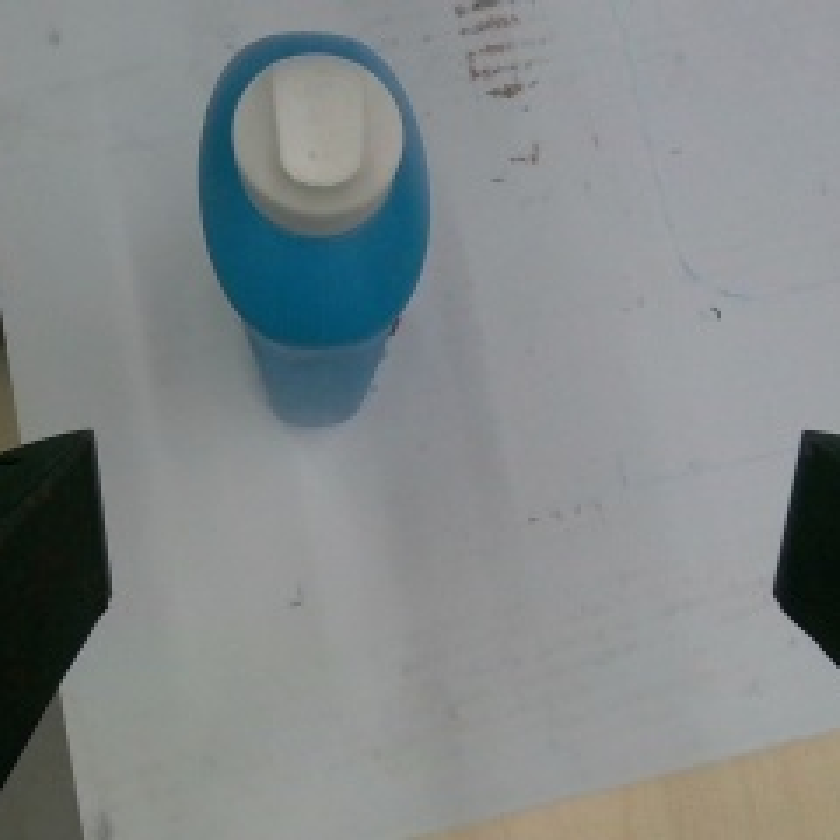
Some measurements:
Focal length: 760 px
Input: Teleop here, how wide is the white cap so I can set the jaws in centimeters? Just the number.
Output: 3.1
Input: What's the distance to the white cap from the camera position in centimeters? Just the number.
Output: 13.6
